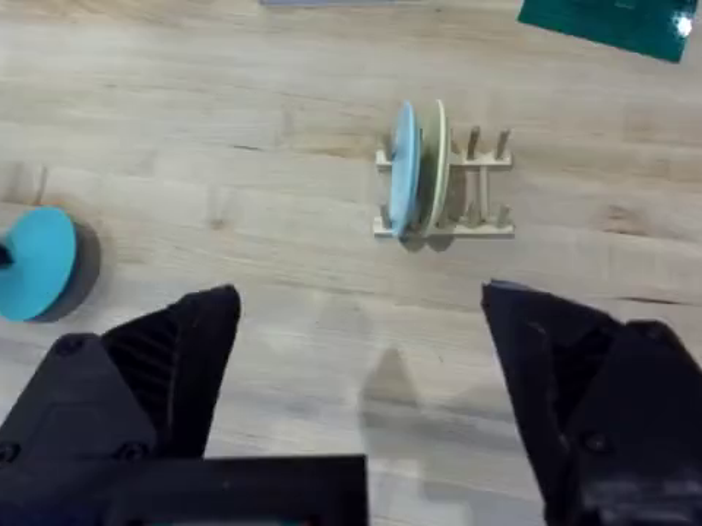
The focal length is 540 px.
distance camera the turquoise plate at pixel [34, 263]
About 53.0 cm from the camera.
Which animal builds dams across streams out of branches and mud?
The beaver
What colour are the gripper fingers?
The gripper fingers are black.
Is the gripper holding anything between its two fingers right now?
No, there is nothing between the gripper's fingers.
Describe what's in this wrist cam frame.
A black two-fingered gripper is over a light wooden surface with a small rack holding two upright discs that look like plates, another blue disc at the left edge, and a shiny green item at the top right.
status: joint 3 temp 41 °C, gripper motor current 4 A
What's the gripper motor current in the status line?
The gripper motor current is 4 A.
